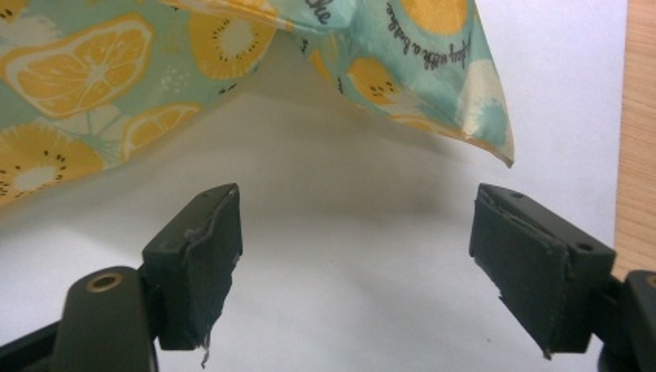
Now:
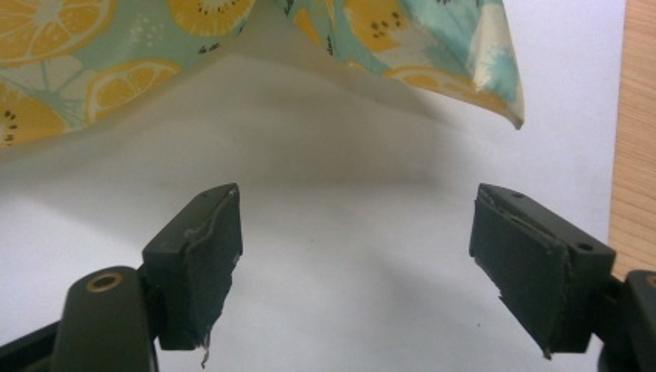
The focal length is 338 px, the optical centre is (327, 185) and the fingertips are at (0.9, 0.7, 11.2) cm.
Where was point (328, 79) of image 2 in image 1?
[339, 116]
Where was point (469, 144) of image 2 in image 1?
[473, 176]
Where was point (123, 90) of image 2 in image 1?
[152, 130]
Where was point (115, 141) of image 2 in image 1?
[143, 175]
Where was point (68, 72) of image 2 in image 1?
[108, 118]
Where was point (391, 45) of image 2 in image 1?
[389, 102]
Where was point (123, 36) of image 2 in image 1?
[154, 85]
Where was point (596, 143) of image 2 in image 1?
[599, 165]
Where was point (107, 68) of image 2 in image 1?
[140, 113]
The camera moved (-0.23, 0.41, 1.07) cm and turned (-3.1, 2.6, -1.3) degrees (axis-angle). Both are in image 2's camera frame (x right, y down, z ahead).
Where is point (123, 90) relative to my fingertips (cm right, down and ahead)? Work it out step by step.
In image 1: (152, 130)
Lens distortion: small
Corrected for the turn = (152, 130) rotated by (3.1, -2.6, 1.3) degrees = (132, 105)
Parallax in y = 105 − 90 = 15 px
Pixels from centre = 105 − 185 = -80 px
Depth = (focal length × move down − pixels from centre × move ahead) / parallax = (338 × 0.41 − (-80) × 1.07) / 15 = (138.58 − (-85.6)) / 15 = 224.18 / 15 = 14.9 cm
Right of the camera ≈ -9.1 cm
Down from the camera ≈ -4.3 cm
Offset = (right, down, depth) − fingertips = (-9.1, -4.3, 14.9) − (0.9, 0.7, 11.2) = (-10.0, -5.0, 3.7) cm
If I closed now, would that point be between the fingertips? no
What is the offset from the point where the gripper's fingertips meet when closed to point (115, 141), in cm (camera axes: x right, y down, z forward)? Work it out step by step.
In image 1: (143, 175)
Lens distortion: small
Corrected for the turn = (143, 175) rotated by (3.1, -2.6, 1.3) degrees = (122, 152)
Parallax in y = 152 − 141 = 11 px
Pixels from centre = 152 − 185 = -33 px
Depth = (focal length × move down − pixels from centre × move ahead) / parallax = (338 × 0.41 − (-33) × 1.07) / 11 = (138.58 − (-35.31)) / 11 = 173.89 / 11 = 15.8 cm
Right of the camera = (x − centre x) × depth / focal length = (115 − 327) × 15.8 / 338 = -9.9 cm
Down from the camera = (y − centre y) × depth / focal length = (141 − 185) × 15.8 / 338 = -2.1 cm
Offset = (right, down, depth) − fingertips = (-9.9, -2.1, 15.8) − (0.9, 0.7, 11.2) = (-10.8, -2.8, 4.6) cm
If I closed now, would that point be between the fingertips? no
